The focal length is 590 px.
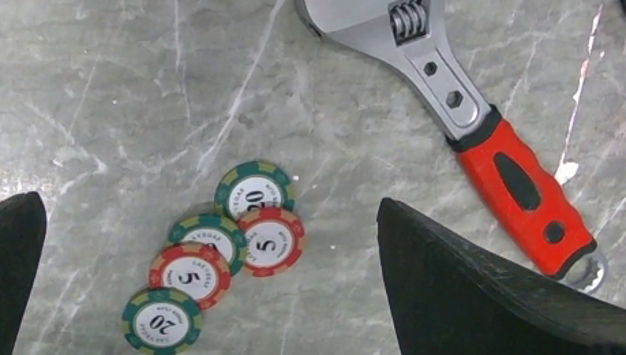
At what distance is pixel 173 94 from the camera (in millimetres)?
262

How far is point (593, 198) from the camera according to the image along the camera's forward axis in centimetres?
35.6

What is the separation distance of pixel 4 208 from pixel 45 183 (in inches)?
5.79

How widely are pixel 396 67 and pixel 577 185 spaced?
138 millimetres

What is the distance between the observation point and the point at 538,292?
0.094m

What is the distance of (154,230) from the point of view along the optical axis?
0.280m

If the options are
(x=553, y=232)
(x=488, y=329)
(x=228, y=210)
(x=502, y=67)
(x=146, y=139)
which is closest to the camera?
(x=488, y=329)

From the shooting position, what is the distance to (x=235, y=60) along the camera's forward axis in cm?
26.6

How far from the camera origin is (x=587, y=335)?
2.87 inches

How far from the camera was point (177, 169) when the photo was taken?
274 mm

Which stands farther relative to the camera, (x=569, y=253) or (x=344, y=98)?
(x=569, y=253)

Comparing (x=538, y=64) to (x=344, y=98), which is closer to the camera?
(x=344, y=98)

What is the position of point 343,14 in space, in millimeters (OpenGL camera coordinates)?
(12, 72, -259)

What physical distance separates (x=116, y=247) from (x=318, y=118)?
0.116 m

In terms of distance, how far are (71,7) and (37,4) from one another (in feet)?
0.046

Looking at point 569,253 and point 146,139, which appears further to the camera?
point 569,253

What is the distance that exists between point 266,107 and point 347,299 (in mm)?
117

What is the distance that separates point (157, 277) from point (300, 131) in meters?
0.100

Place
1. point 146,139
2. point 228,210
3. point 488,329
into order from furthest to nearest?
point 228,210 > point 146,139 > point 488,329

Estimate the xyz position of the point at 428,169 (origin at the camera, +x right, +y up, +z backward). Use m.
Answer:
(0.058, 0.004, -0.316)

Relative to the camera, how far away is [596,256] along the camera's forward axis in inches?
14.18

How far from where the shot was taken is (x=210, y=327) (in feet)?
1.006

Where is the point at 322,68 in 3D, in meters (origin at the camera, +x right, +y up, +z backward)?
(0.004, 0.052, -0.281)
